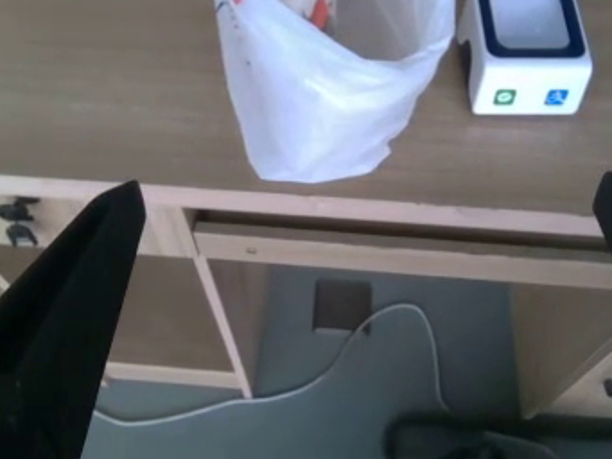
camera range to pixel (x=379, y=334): 112.5 cm
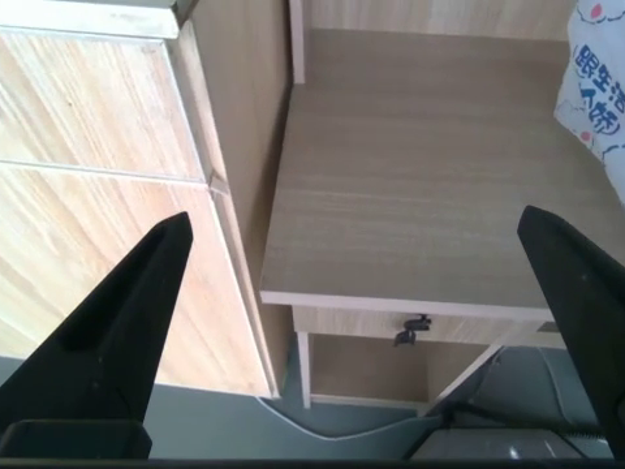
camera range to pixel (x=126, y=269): 10.2 cm
